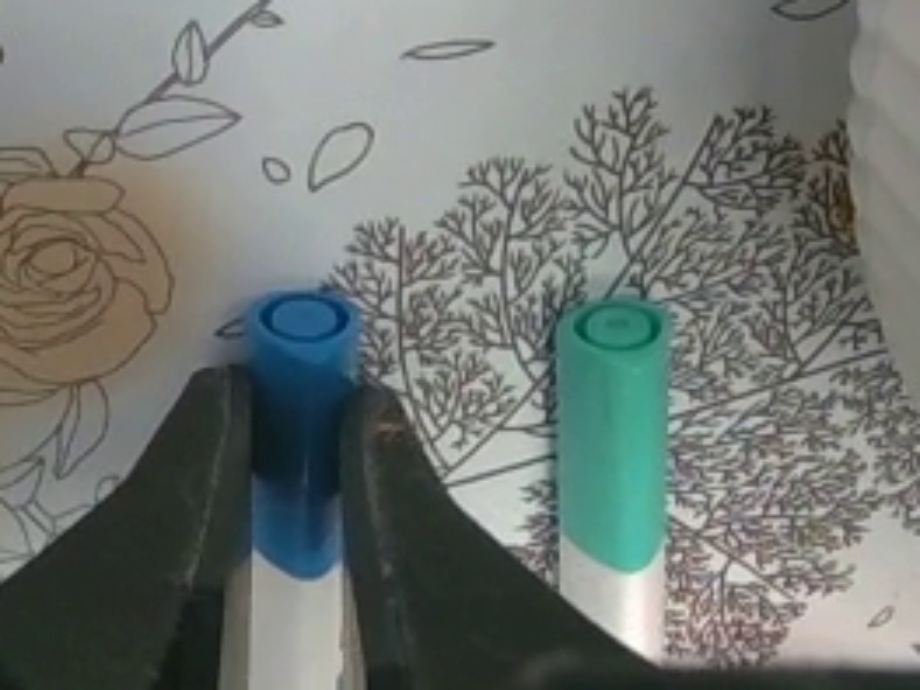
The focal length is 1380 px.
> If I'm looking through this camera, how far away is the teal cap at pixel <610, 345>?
I'd say 14.5 cm.
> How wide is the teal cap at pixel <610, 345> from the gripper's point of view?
The teal cap at pixel <610, 345>: about 1.2 cm.
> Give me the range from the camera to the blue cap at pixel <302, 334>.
That's 14.2 cm.
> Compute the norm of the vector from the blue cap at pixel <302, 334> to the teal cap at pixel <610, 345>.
That's roughly 3.3 cm.
